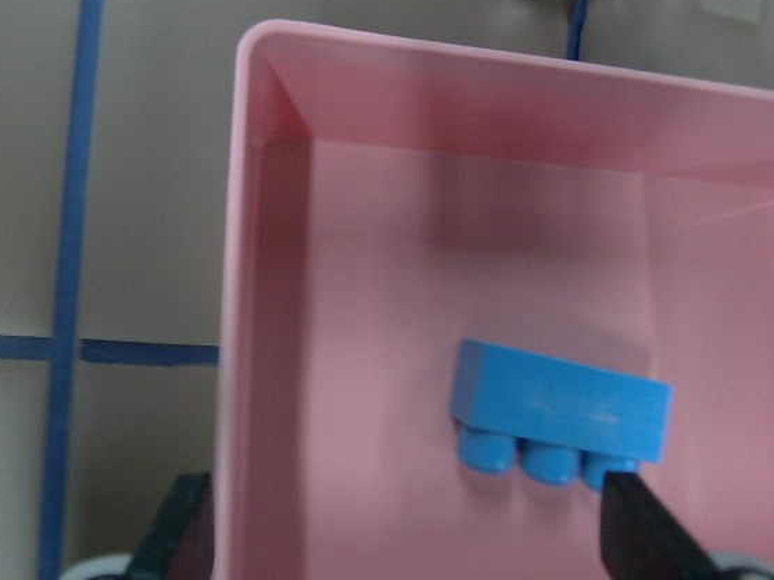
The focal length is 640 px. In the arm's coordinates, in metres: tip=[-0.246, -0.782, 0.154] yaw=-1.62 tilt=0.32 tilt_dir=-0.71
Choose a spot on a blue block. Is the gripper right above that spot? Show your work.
Blue block: at (588, 421)
Going straight down, the gripper lands at: (327, 414)
Gap right in the picture ≈ 0.116 m
Gap up in the picture ≈ -0.004 m
Picture right, in the arm's axes = (cos(yaw), sin(yaw)) = (cos(-1.62), sin(-1.62)) = (-0.049, -0.999)
Picture up, in the arm's axes = (-sin(yaw), cos(yaw)) = (0.999, -0.049)
Move = gap right · picture right + gap up · picture up = 0.116 · (-0.049, -0.999) + (-0.004) · (0.999, -0.049) = (-0.010, -0.116) m
Goal = tip + move = (-0.246, -0.782) + (-0.010, -0.116) = (-0.256, -0.898) m
Length of the move = √((-0.010)² + (-0.116)²) = 0.116 m
Lined up (within 0.02 m)? 0.116 ≥ 0.02, so no
